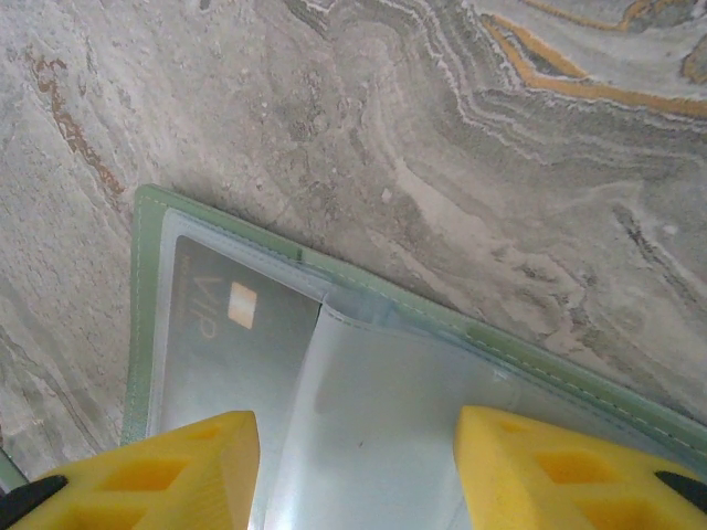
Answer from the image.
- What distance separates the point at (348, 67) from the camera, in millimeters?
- 96 millimeters
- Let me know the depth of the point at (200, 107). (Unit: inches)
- 4.7 inches
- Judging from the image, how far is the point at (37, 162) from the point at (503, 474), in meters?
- 0.196 meters
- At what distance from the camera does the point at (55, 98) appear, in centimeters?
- 15.6 centimeters
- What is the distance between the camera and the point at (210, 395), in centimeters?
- 12.9 centimeters
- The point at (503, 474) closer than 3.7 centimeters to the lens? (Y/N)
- N
